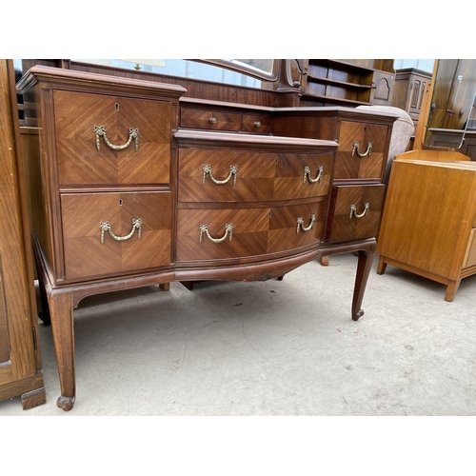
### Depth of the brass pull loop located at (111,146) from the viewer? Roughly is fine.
1.5 metres

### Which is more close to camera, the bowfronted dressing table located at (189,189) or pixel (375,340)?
The bowfronted dressing table located at (189,189)

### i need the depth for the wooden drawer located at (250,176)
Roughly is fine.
1.8 metres

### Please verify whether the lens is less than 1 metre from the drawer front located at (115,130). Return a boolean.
False

